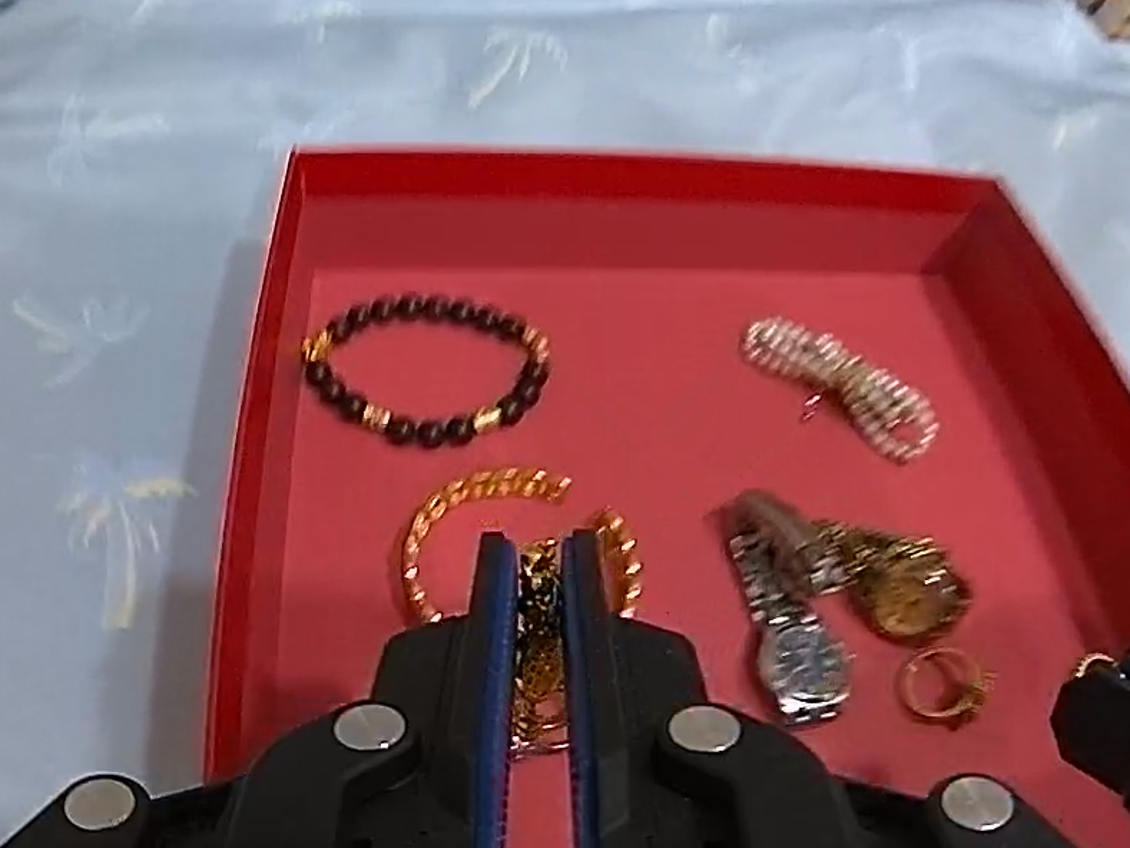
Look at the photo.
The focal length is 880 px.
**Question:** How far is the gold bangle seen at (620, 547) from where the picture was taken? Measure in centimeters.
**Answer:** 22.0 cm.

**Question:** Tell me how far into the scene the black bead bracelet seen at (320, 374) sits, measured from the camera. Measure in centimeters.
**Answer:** 24.7 cm.

